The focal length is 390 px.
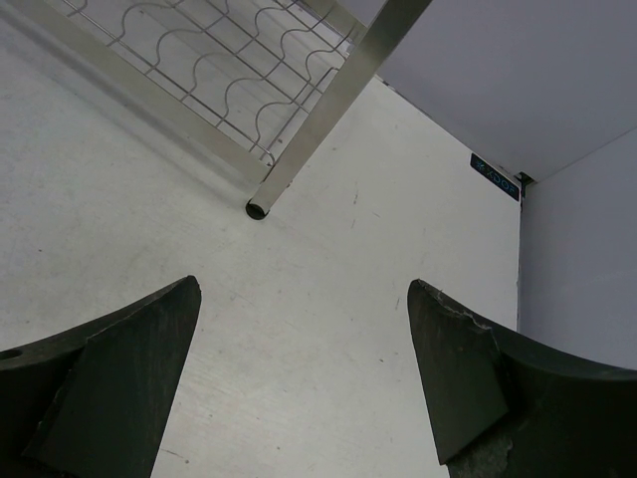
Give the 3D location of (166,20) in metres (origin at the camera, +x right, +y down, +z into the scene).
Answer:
(-0.173, -0.255, 0.438)

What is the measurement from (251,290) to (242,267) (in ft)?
0.077

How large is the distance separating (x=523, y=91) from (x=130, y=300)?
586 millimetres

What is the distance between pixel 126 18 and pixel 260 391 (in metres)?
0.409

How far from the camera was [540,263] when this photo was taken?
1.934 feet

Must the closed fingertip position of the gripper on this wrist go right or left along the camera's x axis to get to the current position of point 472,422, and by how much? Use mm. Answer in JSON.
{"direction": "right", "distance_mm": 42}

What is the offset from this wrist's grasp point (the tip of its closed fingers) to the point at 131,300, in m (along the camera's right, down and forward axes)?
(-0.145, 0.028, 0.164)

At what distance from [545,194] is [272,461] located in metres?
0.602

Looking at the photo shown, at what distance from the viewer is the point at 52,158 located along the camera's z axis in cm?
32.7

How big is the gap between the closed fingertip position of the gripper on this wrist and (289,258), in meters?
0.249

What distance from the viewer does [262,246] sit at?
0.389m

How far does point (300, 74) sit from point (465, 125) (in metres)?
0.299

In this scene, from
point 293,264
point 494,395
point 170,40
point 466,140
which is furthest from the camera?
point 466,140

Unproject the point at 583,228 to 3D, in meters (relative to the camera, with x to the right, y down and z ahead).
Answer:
(0.383, -0.024, 0.558)

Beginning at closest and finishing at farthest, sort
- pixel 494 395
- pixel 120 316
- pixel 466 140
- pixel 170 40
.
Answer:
pixel 494 395, pixel 120 316, pixel 170 40, pixel 466 140

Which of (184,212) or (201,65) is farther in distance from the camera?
(201,65)

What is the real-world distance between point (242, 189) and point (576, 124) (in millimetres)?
521

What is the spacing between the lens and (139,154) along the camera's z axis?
0.365m

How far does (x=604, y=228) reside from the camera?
0.528 meters

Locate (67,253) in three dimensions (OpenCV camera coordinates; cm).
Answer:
(-19.9, 0.7, 30.5)

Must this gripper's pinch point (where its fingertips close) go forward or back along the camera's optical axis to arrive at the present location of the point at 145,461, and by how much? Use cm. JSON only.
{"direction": "back", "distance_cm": 4.5}

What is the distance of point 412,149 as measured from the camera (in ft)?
1.850

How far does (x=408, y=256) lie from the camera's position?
0.477m

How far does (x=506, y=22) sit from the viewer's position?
50.6 cm

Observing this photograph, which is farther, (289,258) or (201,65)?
(201,65)

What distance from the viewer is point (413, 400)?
0.400 meters

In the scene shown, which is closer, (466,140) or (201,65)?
(201,65)
